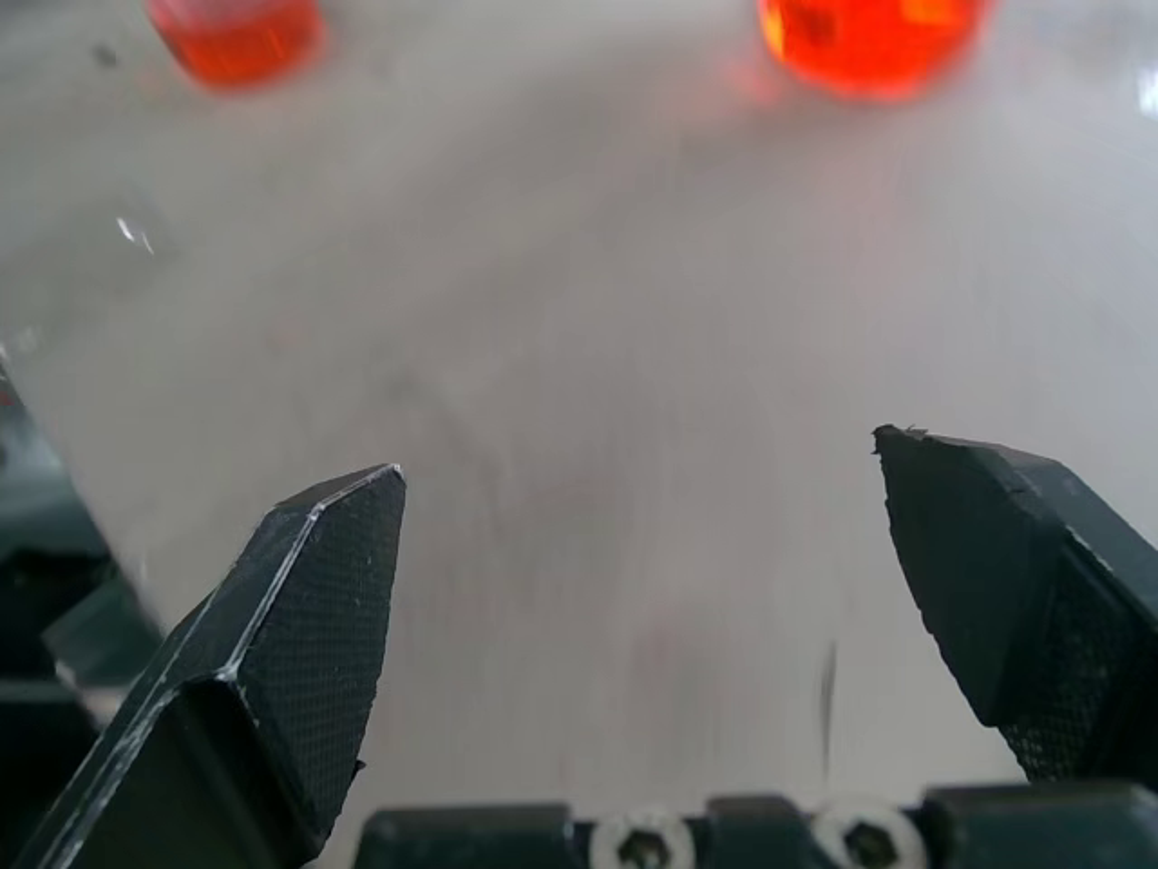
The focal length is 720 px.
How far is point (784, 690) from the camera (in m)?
0.15
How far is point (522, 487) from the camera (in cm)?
18.3
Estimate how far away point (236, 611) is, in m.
0.06
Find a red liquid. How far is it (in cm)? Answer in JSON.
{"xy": [236, 44], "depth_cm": 27.2}
